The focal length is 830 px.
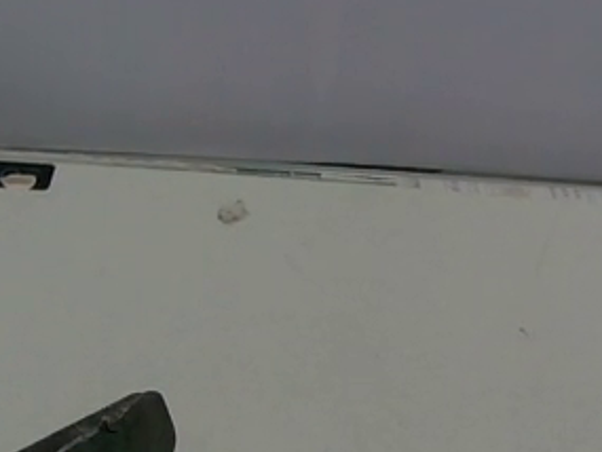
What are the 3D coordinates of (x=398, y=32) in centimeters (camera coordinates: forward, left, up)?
(71.8, -8.4, 16.2)

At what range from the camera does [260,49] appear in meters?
0.734

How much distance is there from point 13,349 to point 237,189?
23.7cm

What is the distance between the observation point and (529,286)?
0.693 metres

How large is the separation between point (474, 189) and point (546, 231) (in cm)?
8.2

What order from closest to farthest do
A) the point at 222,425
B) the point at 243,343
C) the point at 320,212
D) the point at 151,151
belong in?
1. the point at 222,425
2. the point at 243,343
3. the point at 320,212
4. the point at 151,151

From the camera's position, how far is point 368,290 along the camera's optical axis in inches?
26.66

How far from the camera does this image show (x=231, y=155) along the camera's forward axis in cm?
81.1

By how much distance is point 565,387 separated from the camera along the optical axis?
2.022 feet

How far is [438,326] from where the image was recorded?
65.4 cm

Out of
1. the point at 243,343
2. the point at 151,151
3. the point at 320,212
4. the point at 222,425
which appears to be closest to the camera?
the point at 222,425

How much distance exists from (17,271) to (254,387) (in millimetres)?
209

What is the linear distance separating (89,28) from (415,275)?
1.090 feet

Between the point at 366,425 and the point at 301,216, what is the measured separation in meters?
0.220

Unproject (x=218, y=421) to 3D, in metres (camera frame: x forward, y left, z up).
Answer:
(0.579, 0.056, -0.136)

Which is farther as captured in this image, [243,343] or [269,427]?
[243,343]

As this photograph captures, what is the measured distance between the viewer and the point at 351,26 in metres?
0.715

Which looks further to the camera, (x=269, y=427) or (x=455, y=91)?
(x=455, y=91)

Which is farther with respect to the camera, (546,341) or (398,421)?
(546,341)

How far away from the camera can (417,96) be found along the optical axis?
0.762 metres

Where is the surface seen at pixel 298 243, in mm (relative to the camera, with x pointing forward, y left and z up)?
(712, 0, -16)

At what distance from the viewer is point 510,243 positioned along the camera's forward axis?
0.730m

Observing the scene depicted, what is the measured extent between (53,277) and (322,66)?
0.284m
